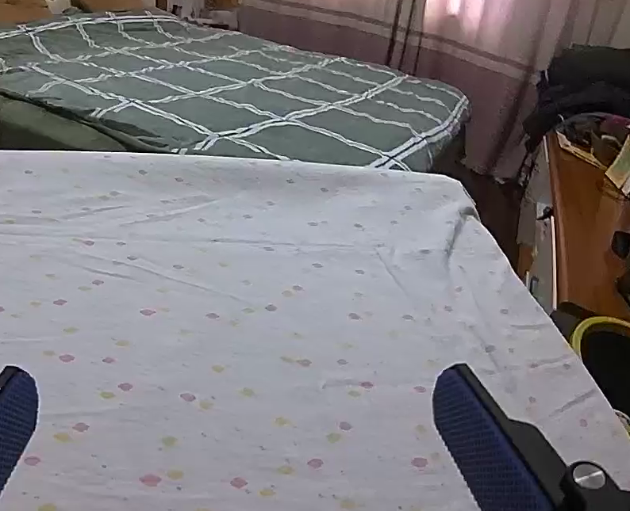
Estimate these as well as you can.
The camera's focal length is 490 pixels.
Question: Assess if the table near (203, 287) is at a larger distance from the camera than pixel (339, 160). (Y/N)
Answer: N

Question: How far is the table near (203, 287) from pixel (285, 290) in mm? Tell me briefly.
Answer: About 70 mm, straight-line.

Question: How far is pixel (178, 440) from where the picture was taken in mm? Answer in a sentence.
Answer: It's about 272 mm away.

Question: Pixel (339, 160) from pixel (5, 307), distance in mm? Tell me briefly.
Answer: Straight line: 951 mm.

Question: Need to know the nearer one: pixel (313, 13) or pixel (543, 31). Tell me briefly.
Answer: Pixel (543, 31), by the look of it.

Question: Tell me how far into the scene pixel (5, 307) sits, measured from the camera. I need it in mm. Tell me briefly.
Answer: Close to 319 mm.

